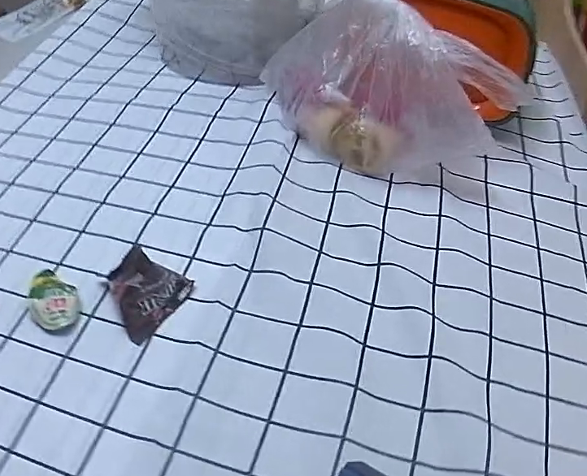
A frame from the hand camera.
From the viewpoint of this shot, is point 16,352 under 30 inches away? Yes
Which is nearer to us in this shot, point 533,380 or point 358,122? Point 533,380
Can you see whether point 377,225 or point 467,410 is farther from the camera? Point 377,225
